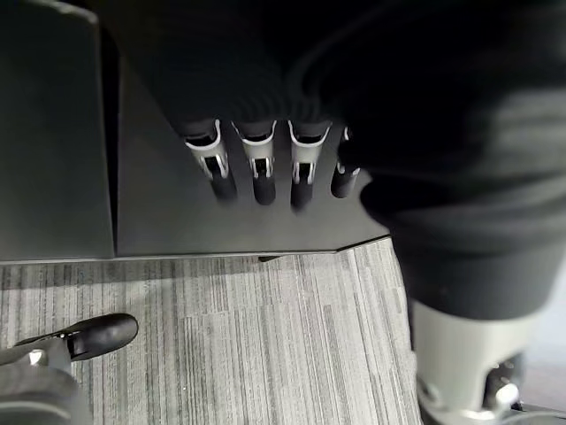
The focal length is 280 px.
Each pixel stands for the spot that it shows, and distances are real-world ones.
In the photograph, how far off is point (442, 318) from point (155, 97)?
0.362ft

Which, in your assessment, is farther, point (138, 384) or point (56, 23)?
point (138, 384)

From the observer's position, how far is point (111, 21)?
0.197 feet

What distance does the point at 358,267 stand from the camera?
0.892 metres

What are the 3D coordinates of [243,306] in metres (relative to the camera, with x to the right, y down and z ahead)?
(-0.111, 0.184, 0.668)

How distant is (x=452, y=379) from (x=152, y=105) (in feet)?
0.573

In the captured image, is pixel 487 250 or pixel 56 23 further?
pixel 56 23

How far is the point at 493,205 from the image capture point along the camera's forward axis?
0.203ft

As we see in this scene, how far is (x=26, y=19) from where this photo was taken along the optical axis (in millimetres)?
97

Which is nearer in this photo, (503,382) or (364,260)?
(503,382)

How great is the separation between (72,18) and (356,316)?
879 millimetres

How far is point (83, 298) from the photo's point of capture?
0.513m

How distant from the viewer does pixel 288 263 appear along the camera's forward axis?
75.6 centimetres

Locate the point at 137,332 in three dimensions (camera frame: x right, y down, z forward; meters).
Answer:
(-0.294, 0.197, 0.539)

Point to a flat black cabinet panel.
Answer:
(159, 213)

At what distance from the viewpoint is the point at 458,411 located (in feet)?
0.314

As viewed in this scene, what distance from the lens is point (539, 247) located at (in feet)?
0.208

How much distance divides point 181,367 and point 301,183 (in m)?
0.557
